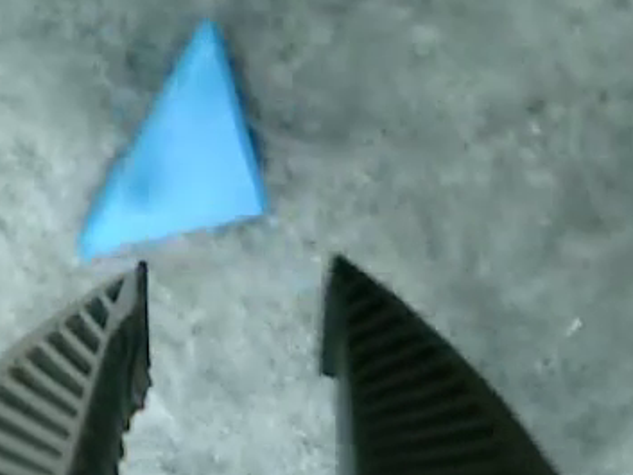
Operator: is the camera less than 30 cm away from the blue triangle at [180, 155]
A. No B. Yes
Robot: B.
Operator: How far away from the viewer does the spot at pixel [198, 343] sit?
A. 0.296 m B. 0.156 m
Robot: B.
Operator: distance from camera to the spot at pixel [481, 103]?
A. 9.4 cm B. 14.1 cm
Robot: B.
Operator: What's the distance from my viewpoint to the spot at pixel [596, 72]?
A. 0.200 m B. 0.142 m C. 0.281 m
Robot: B.
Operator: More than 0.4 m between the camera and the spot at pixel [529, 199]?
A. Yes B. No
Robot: B.
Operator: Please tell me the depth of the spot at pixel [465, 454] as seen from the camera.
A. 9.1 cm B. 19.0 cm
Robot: A.
